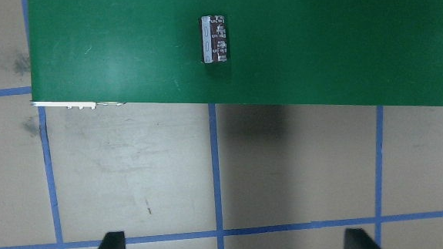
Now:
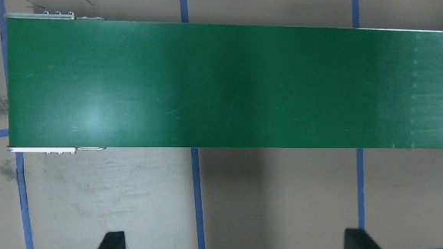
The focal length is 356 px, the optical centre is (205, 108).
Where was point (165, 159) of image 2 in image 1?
[183, 116]
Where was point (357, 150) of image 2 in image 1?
[377, 108]
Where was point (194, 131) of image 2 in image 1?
[212, 86]
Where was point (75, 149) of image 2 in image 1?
[95, 104]
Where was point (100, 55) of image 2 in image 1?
[118, 9]
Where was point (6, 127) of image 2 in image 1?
[29, 84]
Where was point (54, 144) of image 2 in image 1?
[74, 98]
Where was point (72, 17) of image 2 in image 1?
out of view
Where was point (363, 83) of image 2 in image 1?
[386, 38]
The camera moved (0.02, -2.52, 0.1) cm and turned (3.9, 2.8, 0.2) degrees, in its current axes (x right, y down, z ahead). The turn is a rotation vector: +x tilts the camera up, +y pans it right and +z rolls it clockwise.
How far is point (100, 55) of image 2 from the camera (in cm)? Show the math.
Match in image 1: (118, 9)
Lens distortion: small
With the camera's turn undone = (118, 9) rotated by (-3.9, -2.8, -0.2) degrees = (101, 34)
Parallax in y = 34 - 55 = -21 px
Pixels from centre = 34 - 108 = -74 px
Depth = (focal length * move down - pixels from centre * move ahead) / parallax = (356 * (-2.52) - (-74) * 0.1) / (-21) = (-897.12 - (-7.4)) / (-21) = -889.72 / (-21) = 42.4 cm
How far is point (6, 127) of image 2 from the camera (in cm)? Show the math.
Match in image 1: (29, 84)
Lens distortion: small
With the camera's turn undone = (29, 84) rotated by (-3.9, -2.8, -0.2) degrees = (7, 109)
Parallax in y = 109 - 127 = -18 px
Pixels from centre = 109 - 108 = 1 px
Depth = (focal length * move down - pixels from centre * move ahead) / parallax = (356 * (-2.52) - 1 * 0.1) / (-18) = (-897.12 - 0.1) / (-18) = -897.22 / (-18) = 49.8 cm
